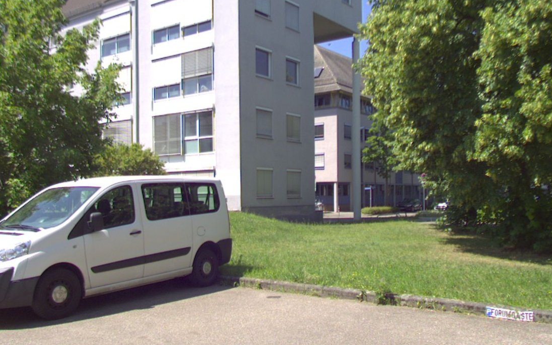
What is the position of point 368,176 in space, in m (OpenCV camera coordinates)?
(10.28, 0.47, 57.71)

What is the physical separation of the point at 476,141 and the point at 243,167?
14875 mm

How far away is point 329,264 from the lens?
816 cm

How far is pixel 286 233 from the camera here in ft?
53.4

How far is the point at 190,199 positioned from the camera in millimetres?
8497

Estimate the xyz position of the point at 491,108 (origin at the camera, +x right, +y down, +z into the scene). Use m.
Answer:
(4.25, -1.21, 10.48)

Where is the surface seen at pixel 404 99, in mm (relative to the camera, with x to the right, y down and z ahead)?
(3104, -1728, 12757)

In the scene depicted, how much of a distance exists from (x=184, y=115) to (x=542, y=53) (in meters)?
19.3

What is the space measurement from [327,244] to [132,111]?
61.3ft

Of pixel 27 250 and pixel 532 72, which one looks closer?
pixel 27 250

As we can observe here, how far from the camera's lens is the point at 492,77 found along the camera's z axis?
12.5 m

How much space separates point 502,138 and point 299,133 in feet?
60.7

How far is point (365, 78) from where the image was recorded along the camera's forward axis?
16697 mm

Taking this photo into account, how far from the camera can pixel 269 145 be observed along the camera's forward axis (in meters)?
26.7

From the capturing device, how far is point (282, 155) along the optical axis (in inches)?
1087

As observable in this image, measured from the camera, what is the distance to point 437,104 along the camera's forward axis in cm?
1209

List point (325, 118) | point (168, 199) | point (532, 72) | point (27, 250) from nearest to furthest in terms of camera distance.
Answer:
point (27, 250) < point (168, 199) < point (532, 72) < point (325, 118)

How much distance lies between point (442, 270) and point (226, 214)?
3790 mm

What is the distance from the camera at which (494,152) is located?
1086cm

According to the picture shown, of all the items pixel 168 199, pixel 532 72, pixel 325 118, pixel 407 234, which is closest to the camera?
pixel 168 199

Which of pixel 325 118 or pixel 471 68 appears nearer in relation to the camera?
pixel 471 68

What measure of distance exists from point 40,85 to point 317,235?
911 cm

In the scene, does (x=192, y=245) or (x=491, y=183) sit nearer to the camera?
(x=192, y=245)
